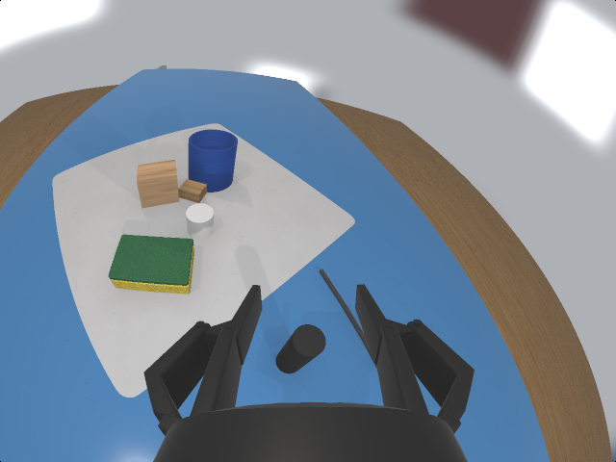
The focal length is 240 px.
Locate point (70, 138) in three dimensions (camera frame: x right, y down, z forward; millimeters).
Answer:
(-598, -234, 355)

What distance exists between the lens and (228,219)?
337 millimetres

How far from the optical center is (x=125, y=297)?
0.208 meters

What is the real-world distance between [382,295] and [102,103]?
978 mm

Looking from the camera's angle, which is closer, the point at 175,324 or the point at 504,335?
the point at 175,324

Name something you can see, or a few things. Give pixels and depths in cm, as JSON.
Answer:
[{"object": "block", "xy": [192, 191], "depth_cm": 33.2}, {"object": "cylinder", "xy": [300, 348], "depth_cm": 16.5}, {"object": "mug", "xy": [212, 162], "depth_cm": 32.8}, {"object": "sponge", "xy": [153, 264], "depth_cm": 22.4}]

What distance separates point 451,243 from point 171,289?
2401 millimetres

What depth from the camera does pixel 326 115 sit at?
858 millimetres

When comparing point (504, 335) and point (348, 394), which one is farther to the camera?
point (504, 335)

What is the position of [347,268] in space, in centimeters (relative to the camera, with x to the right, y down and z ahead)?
(5.8, 5.4, 34.1)

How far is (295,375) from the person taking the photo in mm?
215

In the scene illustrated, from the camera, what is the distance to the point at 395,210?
49.6 cm

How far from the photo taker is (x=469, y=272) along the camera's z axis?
1.810m

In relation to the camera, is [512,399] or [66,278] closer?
[66,278]

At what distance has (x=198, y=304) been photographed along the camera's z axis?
237mm

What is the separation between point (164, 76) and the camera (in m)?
0.820

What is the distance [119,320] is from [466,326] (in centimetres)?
49.2

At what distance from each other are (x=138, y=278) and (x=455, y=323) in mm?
448
